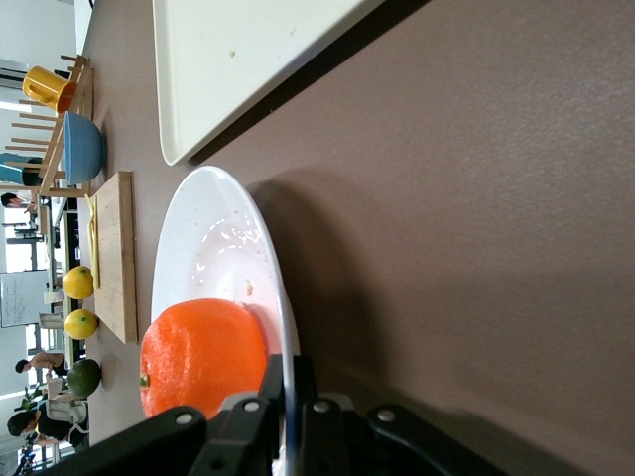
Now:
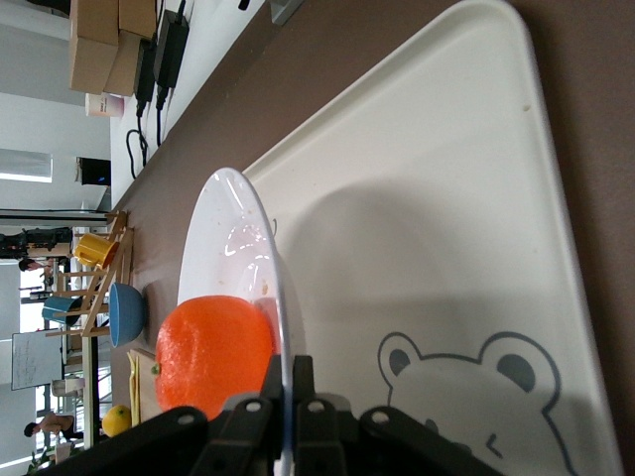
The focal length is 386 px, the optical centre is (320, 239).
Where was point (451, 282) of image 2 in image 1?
out of view
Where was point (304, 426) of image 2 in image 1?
on the gripper
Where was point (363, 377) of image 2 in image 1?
out of view
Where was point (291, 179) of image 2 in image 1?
out of view
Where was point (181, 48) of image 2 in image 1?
out of view
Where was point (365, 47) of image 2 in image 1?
out of view
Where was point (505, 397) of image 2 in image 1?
out of view
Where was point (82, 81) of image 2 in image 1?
out of view
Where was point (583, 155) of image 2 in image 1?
out of view
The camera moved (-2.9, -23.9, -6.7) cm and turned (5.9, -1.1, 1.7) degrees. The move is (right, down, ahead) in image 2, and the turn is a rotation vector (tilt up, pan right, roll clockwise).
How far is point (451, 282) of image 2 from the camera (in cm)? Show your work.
Same point in image 1: out of view, so can't triangulate
Depth ≈ 19.6 cm
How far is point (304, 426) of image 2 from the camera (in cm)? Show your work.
Same point in image 1: it moves with the camera, so can't triangulate
Depth ≈ 10.7 cm
